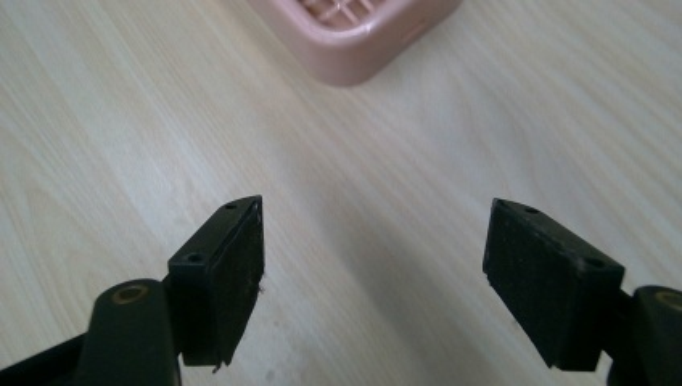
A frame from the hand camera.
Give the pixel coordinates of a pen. I don't see the pen anywhere in the frame.
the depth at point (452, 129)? Along the camera's viewing axis, point (452, 129) is 6.2 inches out.
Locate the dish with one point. (354, 41)
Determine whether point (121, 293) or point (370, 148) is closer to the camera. Of the two, point (121, 293) and point (370, 148), the one nearest the camera is point (121, 293).
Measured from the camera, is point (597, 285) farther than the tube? This photo doesn't show any tube.
